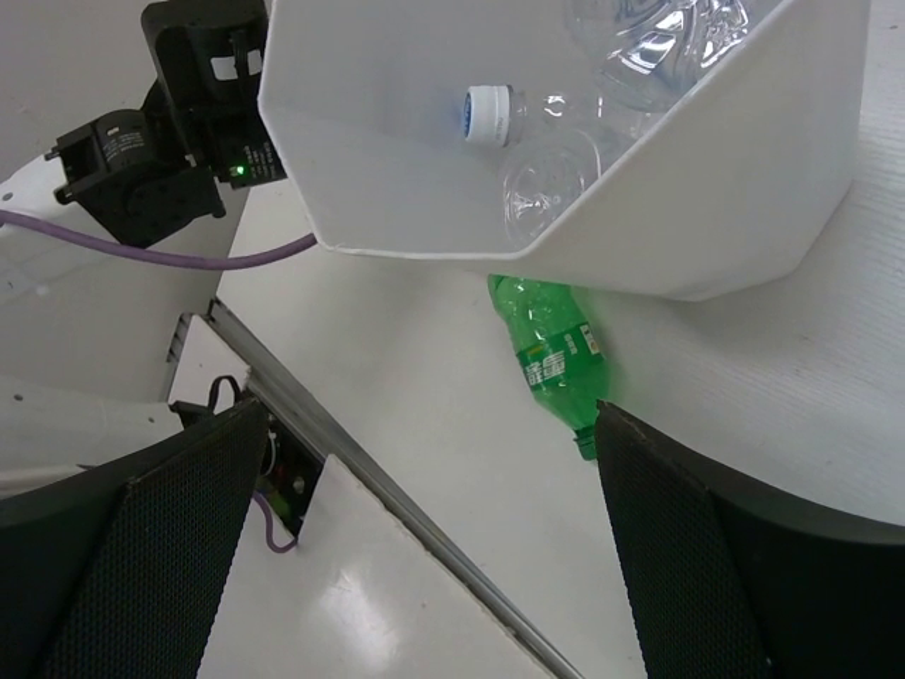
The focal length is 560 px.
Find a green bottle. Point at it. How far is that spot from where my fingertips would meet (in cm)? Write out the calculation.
Where the fingertips would meet: at (429, 410), depth ≈ 14.9 cm
Green bottle: at (563, 364), depth ≈ 39.5 cm
Ahead = object depth - fingertip depth = 39.5 - 14.9 = 24.6 cm
Right of the fingertips ≈ 8.5 cm
Down from the fingertips ≈ -0.5 cm
Distance = √(ahead² + right² + down²) = √(24.6² + 8.5² + (-0.5)²) = 26.0 cm
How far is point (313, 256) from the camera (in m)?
0.683
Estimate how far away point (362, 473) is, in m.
0.603
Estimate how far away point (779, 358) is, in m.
0.355
